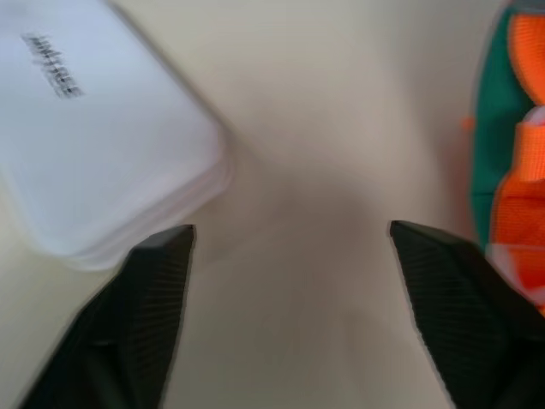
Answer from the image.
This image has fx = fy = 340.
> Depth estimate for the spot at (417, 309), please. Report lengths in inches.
3.4 inches
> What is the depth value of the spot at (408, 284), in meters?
0.092 meters
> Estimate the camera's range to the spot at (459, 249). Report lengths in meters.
0.070 meters
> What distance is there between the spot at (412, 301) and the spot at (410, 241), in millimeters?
16 millimeters
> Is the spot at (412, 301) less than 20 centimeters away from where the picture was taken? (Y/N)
Y
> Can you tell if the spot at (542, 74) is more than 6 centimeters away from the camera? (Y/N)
Y
